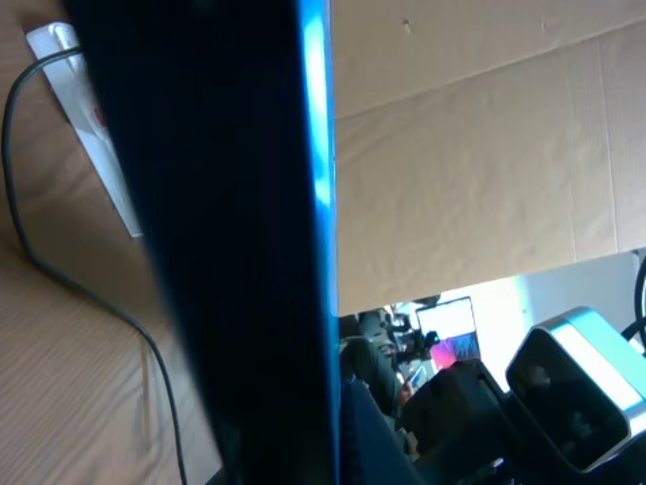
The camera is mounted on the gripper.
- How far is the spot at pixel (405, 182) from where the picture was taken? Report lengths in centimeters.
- 84cm
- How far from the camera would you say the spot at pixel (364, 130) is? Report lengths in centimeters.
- 81cm
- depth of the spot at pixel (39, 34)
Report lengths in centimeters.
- 38cm
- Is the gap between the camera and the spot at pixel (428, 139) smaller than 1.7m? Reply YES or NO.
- YES
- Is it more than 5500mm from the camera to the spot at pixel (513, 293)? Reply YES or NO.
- NO
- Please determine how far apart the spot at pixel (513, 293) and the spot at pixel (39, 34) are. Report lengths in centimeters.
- 317cm
